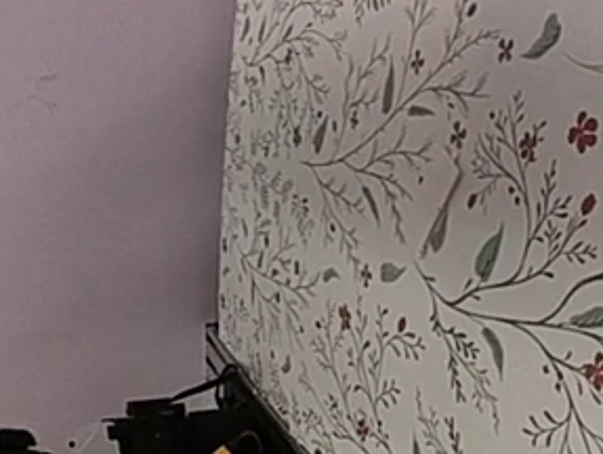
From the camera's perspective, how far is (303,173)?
1.839ft

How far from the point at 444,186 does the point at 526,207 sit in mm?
70

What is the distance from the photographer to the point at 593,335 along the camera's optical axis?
0.263m

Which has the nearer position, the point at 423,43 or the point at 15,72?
the point at 423,43

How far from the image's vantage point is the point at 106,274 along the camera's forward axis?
0.825 meters

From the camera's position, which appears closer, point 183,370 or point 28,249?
point 28,249

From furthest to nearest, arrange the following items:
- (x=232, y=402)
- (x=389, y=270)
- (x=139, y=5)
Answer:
1. (x=139, y=5)
2. (x=232, y=402)
3. (x=389, y=270)

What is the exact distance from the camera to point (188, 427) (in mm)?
649

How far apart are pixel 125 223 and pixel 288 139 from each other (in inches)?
12.03

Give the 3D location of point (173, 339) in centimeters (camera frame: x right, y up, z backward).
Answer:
(-15.9, -13.5, -86.9)

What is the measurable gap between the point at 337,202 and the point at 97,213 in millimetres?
403

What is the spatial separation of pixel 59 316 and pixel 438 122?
23.10 inches

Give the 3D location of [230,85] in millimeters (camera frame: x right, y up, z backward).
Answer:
(-86, 165, -833)

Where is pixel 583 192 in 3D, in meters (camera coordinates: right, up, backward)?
(0.111, 0.015, -0.269)

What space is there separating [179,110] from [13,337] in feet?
1.066

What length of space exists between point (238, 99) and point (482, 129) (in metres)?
0.444

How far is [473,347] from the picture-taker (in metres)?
0.343

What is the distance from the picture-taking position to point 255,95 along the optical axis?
27.08 inches

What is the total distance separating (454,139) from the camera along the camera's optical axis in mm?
359

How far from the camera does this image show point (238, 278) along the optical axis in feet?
2.456

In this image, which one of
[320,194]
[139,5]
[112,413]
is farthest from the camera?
[112,413]

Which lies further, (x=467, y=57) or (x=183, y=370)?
(x=183, y=370)

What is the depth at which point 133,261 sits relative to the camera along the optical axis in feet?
2.734
